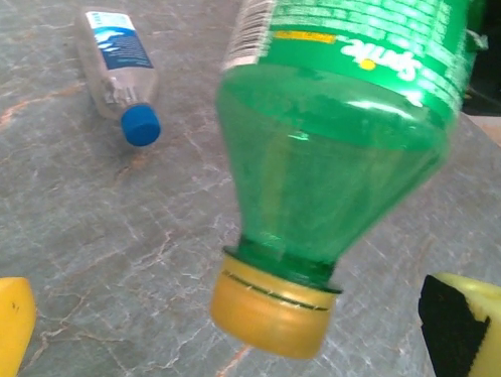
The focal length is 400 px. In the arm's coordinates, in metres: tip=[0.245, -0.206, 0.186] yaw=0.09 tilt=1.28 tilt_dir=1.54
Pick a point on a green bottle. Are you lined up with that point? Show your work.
Green bottle: at (344, 109)
Spot straight below the gripper: (217, 304)
Gap right in the image ~ 0.012 m
Gap up in the image ~ 0.025 m
Image right, in the arm's axes = (cos(yaw), sin(yaw)) = (cos(0.09), sin(0.09)) = (0.996, 0.090)
Image up, in the arm's axes = (-sin(yaw), cos(yaw)) = (-0.090, 0.996)
Move = gap right * image right + gap up * image up = 0.012 * (0.996, 0.090) + 0.025 * (-0.090, 0.996) = (0.010, 0.026) m
New position = tip + move = (0.245, -0.206) + (0.010, 0.026) = (0.255, -0.180) m
Length of the move = sqrt(0.010**2 + 0.026**2) = 0.028 m
Lined up (within 0.02 m)? 0.028 >= 0.02, so no
